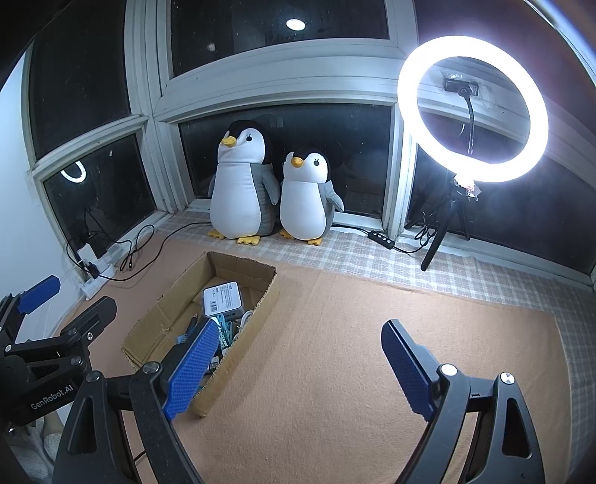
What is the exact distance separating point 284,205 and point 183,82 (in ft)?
1.563

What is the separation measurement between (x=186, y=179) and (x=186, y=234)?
0.239m

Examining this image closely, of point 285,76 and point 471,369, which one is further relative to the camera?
point 285,76

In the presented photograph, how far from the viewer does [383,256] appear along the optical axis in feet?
1.630

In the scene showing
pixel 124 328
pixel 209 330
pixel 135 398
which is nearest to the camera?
pixel 135 398

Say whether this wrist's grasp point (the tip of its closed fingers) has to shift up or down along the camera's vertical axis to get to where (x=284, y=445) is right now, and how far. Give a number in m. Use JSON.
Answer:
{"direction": "down", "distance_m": 0.202}

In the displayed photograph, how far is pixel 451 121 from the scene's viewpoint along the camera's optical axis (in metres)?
0.345

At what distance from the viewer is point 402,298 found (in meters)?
0.397

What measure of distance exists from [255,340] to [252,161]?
0.381 meters

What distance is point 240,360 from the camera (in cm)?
32.1

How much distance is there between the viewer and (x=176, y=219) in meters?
0.708

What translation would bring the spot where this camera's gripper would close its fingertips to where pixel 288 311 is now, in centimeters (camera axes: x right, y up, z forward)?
(-2.1, -5.6, 26.8)

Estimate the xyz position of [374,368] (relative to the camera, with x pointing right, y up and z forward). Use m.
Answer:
(0.111, -0.163, 0.299)

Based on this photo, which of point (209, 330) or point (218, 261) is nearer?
point (209, 330)

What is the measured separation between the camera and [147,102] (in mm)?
486

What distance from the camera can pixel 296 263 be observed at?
1.629 ft

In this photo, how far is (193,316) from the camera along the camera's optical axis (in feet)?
1.194

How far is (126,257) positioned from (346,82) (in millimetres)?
731

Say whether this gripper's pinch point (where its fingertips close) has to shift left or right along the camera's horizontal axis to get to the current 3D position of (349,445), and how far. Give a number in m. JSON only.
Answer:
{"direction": "right", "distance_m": 0.062}

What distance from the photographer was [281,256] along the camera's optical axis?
51.8cm

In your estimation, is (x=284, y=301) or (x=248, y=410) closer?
(x=248, y=410)

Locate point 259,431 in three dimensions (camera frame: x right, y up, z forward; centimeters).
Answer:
(-5.3, -22.8, 23.7)

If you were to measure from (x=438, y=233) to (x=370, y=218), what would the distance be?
0.675ft

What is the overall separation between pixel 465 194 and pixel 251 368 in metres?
0.505

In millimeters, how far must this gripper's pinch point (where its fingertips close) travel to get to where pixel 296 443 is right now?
220

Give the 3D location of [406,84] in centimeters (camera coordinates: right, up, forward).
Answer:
(17.2, 28.0, 26.0)

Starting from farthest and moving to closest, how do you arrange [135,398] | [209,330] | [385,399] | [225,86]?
[225,86], [385,399], [209,330], [135,398]
